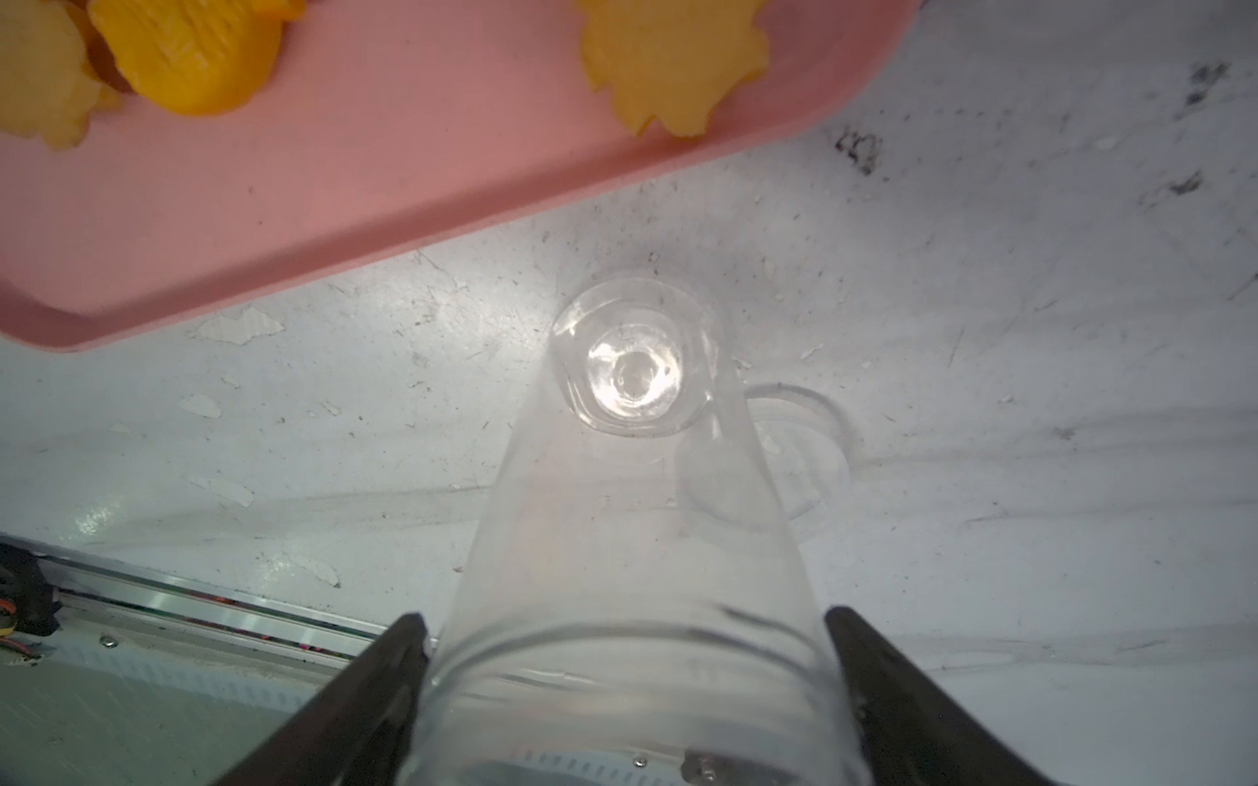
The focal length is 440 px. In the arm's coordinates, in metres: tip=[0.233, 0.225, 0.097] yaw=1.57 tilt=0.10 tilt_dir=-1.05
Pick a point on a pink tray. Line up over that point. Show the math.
Pink tray: pixel (426, 124)
Spot straight below the gripper: (643, 420)
Gap right in the image ≈ -0.063 m
Gap up in the image ≈ 0.090 m
Image right, in the arm's axes = (cos(yaw), sin(yaw)) = (cos(1.57), sin(1.57)) = (0.001, 1.000)
Image up, in the arm's axes = (-sin(yaw), cos(yaw)) = (-1.000, 0.001)
Move = gap right × image right + gap up × image up = -0.063 × (0.001, 1.000) + 0.090 × (-1.000, 0.001) = (-0.090, -0.063) m
Target = tip + move = (0.233, 0.225) + (-0.090, -0.063) = (0.143, 0.162) m
Distance to move = √((-0.090)² + (-0.063)²) = 0.110 m
Lined up before the move (within 0.02 m)? 0.110 ≥ 0.02, so no
